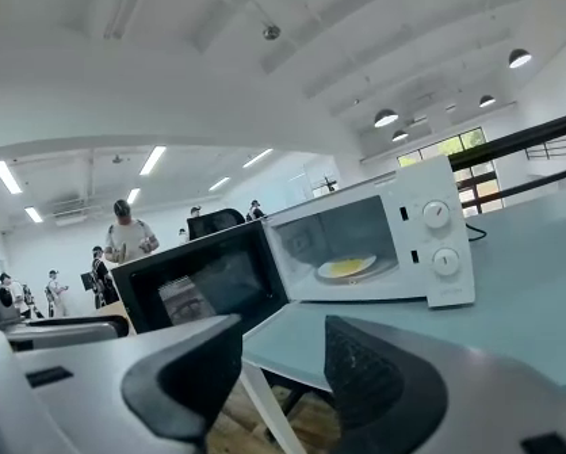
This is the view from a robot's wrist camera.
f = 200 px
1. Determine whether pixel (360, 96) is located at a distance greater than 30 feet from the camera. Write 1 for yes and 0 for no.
0
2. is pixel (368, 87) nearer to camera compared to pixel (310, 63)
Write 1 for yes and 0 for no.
0
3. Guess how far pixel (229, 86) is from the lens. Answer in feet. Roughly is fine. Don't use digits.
nine feet
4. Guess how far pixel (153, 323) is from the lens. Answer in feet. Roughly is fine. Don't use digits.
one foot
